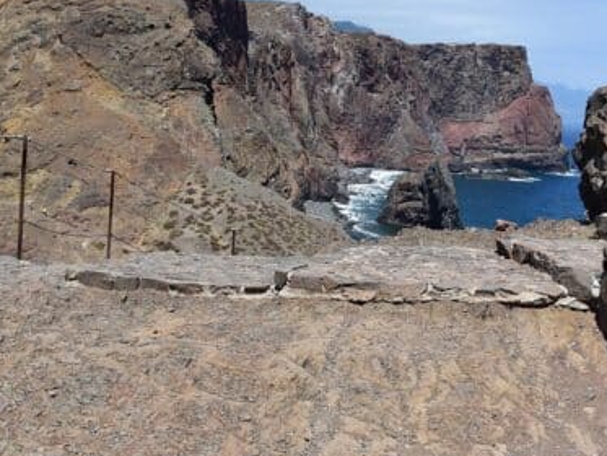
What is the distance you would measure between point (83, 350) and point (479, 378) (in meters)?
3.29

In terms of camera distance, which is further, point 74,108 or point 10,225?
point 74,108

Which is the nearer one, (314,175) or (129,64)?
(129,64)

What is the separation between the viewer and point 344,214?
7188 centimetres

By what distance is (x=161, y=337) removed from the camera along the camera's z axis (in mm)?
8455

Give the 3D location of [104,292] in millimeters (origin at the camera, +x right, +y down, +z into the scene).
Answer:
(-1963, 633, 9721)

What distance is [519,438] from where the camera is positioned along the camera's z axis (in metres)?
6.69

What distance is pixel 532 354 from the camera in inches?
312

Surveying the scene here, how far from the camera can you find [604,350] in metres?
7.93

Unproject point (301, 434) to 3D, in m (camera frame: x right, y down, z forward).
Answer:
(0.00, 1.48, 6.86)

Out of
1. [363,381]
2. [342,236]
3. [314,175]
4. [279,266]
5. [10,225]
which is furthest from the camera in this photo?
[314,175]

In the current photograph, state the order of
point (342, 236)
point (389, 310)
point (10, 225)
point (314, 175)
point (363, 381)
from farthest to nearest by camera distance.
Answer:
point (314, 175), point (342, 236), point (10, 225), point (389, 310), point (363, 381)

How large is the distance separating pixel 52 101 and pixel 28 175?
3.22 m

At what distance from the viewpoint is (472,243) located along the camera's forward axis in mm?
15278

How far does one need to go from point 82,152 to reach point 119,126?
1.48 m

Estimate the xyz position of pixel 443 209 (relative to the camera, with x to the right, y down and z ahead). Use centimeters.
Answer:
(958, -126, 6299)

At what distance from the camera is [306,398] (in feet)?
24.0

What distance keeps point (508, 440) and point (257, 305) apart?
333 cm

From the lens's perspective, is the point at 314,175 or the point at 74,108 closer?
the point at 74,108

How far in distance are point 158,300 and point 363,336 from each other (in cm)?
229

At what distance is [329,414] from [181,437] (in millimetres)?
1082

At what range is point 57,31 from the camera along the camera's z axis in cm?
2655

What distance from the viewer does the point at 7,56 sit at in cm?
2607
